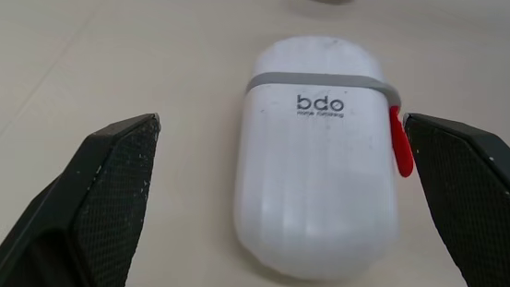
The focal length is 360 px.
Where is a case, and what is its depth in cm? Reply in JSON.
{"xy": [317, 149], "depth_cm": 13.3}
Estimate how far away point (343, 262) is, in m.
0.120
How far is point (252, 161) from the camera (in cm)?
13.4
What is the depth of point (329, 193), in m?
0.124
